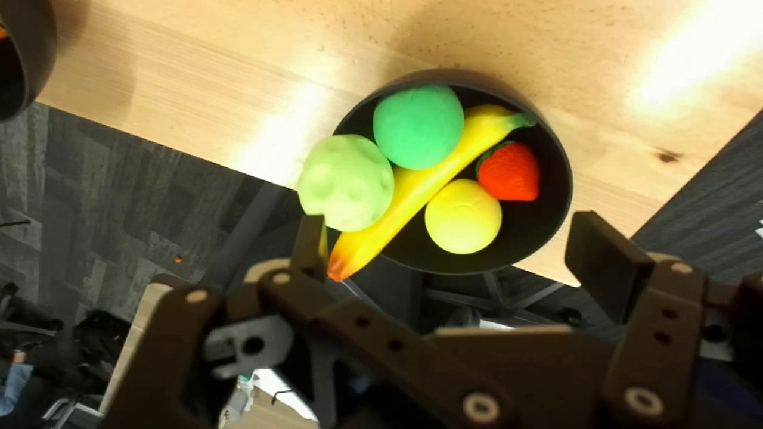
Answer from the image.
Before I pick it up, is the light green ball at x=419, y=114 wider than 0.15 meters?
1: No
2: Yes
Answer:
1: No
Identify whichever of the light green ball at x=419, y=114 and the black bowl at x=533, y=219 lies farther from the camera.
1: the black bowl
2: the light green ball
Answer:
1: the black bowl
